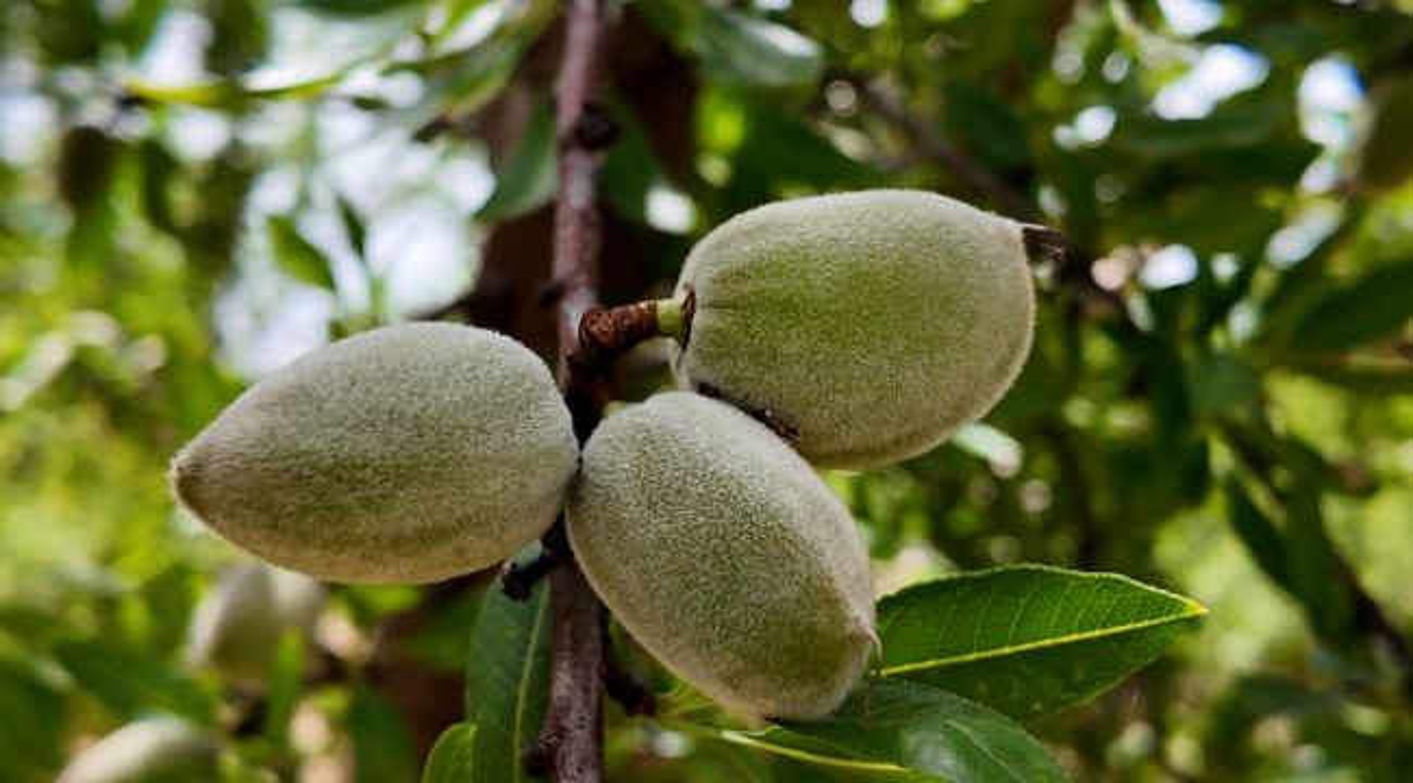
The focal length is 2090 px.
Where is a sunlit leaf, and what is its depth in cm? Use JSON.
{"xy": [1027, 636], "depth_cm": 21.1}
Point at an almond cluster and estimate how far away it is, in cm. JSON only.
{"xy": [668, 460], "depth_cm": 19.8}
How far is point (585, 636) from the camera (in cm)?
21.3
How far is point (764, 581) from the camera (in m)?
0.189
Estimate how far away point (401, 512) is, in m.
0.193
